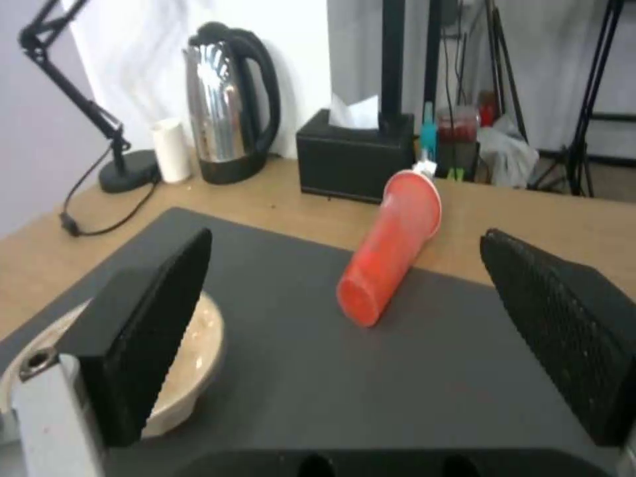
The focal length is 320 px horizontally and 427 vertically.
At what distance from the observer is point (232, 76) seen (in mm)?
644

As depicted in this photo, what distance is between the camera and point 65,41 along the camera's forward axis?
37.15 inches

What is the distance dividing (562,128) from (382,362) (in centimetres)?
268.1

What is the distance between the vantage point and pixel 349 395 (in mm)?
338

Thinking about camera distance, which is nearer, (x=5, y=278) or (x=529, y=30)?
(x=5, y=278)

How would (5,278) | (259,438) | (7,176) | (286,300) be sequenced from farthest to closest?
(7,176)
(5,278)
(286,300)
(259,438)

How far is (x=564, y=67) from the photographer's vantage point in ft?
7.11

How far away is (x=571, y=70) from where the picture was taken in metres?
2.16

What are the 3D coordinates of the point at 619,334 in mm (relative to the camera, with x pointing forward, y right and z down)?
(70, 66, 16)

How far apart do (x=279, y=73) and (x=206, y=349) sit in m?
0.53

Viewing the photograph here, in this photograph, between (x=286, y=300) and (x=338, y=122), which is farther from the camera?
(x=338, y=122)

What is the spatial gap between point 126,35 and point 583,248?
3.540 feet

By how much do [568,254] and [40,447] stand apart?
572 mm

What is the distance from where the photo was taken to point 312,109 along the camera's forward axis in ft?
2.33

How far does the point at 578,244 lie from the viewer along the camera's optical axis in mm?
469

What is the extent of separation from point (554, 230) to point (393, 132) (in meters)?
0.28

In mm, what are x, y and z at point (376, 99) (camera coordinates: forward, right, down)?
(594, 106, -191)

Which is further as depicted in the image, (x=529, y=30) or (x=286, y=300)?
(x=529, y=30)

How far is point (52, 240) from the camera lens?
617mm

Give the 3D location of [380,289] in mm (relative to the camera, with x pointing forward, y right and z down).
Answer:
(376, 72, 45)

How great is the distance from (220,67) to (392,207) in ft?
1.36

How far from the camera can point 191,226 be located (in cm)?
60.5

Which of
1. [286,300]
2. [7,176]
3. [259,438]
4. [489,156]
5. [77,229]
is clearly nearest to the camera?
[259,438]
